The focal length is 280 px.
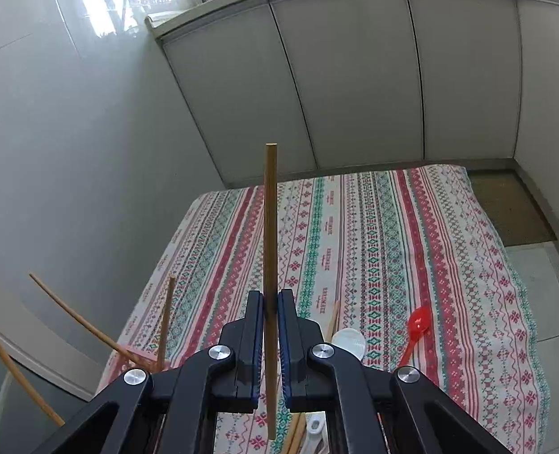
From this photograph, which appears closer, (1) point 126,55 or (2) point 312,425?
(2) point 312,425

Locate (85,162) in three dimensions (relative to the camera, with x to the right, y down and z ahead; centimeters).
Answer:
(-45.8, -15.3, 52.3)

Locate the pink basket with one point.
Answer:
[136, 354]

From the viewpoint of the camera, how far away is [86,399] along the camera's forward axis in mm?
334

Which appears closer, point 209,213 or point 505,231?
point 209,213

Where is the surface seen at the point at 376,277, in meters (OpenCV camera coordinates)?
(0.134, 0.070, 0.360)

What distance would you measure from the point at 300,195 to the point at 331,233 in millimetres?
125

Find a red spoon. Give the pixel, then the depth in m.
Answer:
[416, 332], 0.281 m

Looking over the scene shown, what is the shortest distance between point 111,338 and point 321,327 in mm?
541

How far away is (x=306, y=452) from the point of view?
0.217 meters

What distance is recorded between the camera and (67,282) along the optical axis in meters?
0.462

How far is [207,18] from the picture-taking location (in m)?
0.669

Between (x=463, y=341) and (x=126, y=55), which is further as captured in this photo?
(x=126, y=55)

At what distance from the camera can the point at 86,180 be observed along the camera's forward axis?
528 millimetres

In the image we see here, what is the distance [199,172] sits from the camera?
98.6 cm

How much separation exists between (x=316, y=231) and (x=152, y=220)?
20.56 inches

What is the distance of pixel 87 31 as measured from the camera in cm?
45.6

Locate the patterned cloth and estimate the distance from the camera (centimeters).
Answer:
(382,236), 41.1 centimeters

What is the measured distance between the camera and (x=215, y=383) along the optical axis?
0.070m

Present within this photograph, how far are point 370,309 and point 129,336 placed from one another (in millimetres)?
383
